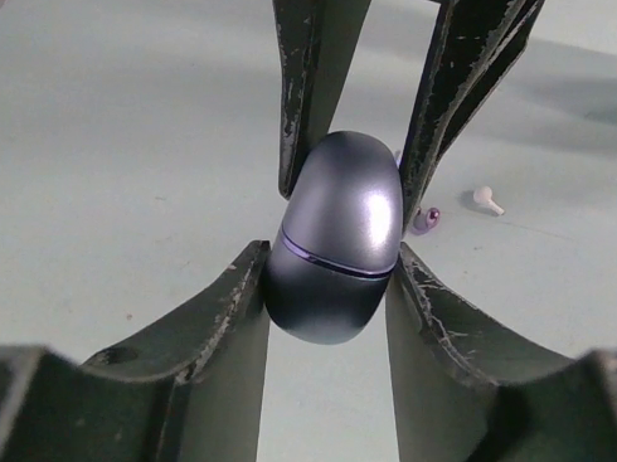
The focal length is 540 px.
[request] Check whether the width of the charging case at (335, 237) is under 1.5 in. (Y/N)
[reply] Y
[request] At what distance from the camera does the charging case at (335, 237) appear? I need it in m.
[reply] That's 0.116 m.
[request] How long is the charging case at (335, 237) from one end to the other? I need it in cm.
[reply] It's 5.2 cm long.
